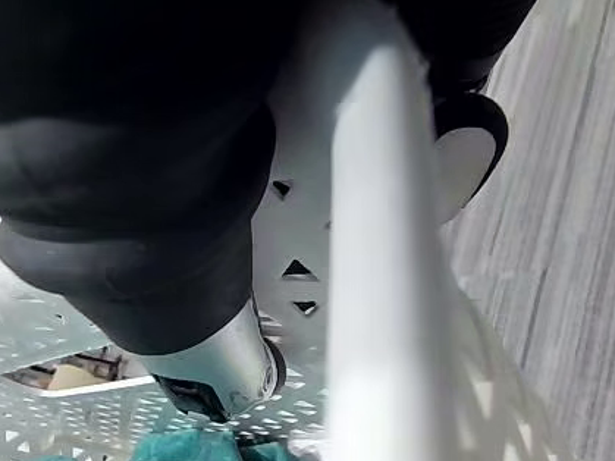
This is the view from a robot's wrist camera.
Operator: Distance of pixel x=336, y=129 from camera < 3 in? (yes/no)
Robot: yes
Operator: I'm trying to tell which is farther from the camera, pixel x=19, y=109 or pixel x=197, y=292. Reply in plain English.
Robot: Pixel x=197, y=292 is more distant.
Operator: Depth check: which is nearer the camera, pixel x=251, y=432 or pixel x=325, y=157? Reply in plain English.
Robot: Looks like pixel x=325, y=157.
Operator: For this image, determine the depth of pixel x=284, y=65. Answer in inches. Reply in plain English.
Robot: Estimated at 2.3 in.
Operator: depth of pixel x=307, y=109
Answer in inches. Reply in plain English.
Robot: That's 2.5 in.
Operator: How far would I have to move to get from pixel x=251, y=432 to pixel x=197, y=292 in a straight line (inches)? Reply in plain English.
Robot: 4.5 in or so.
